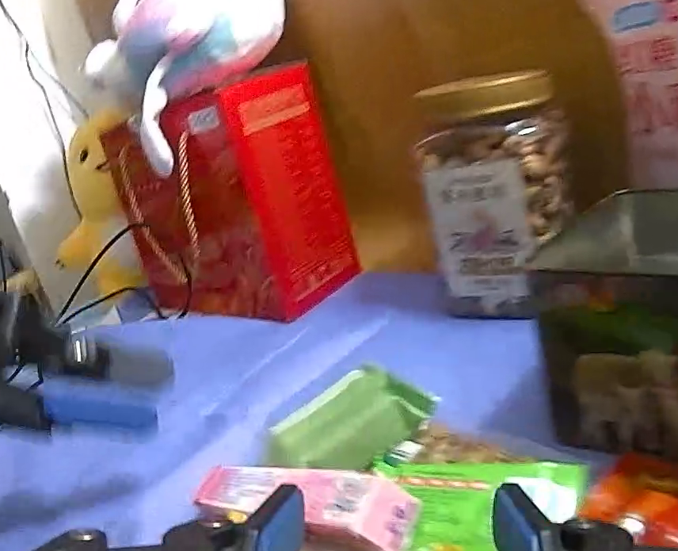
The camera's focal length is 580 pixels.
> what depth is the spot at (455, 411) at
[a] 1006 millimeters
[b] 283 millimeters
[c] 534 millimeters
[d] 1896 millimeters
b
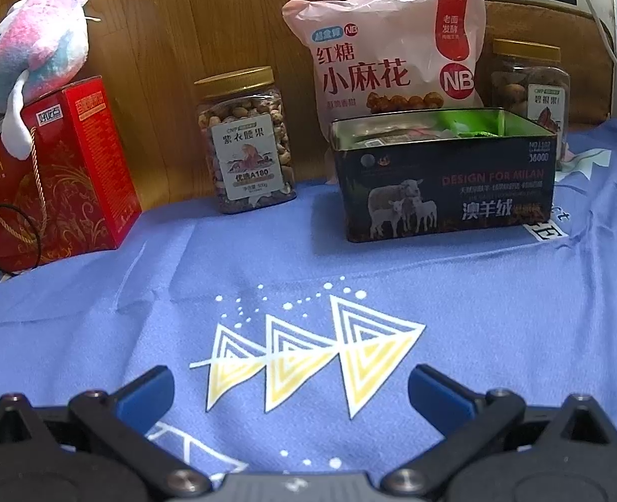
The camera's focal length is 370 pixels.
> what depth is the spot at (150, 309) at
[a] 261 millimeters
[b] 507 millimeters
a
